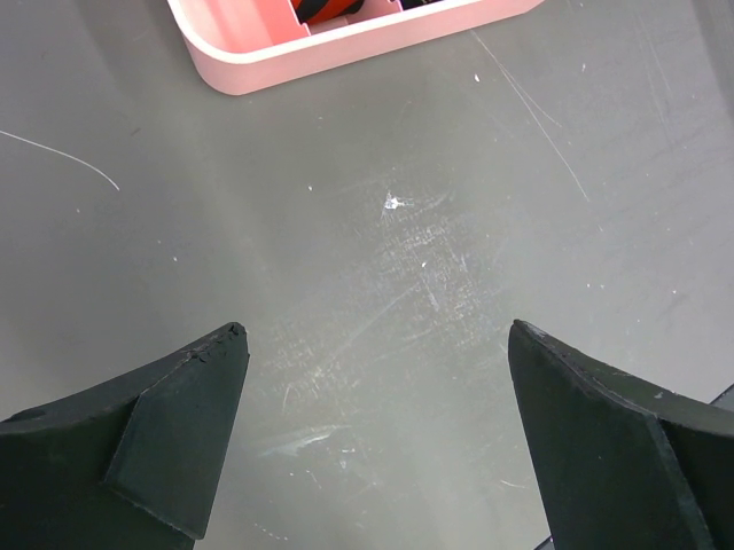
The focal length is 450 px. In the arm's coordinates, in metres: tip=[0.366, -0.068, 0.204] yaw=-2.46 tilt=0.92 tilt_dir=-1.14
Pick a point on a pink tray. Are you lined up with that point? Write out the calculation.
Pink tray: at (260, 56)
Spot straight below the gripper: (299, 305)
Error right in the image ≈ -0.031 m
Error up in the image ≈ 0.136 m
Image right, in the arm's axes = (cos(yaw), sin(yaw)) = (cos(-2.46), sin(-2.46)) = (-0.777, -0.630)
Image up, in the arm's axes = (-sin(yaw), cos(yaw)) = (0.630, -0.777)
Move = error right · image right + error up · image up = -0.031 · (-0.777, -0.630) + 0.136 · (0.630, -0.777) = (0.110, -0.086) m
Goal = tip + move = (0.366, -0.068) + (0.110, -0.086) = (0.476, -0.154) m
Length of the move = √(0.110² + (-0.086)²) = 0.140 m
Lined up (within 0.02 m)? 0.140 ≥ 0.02, so no
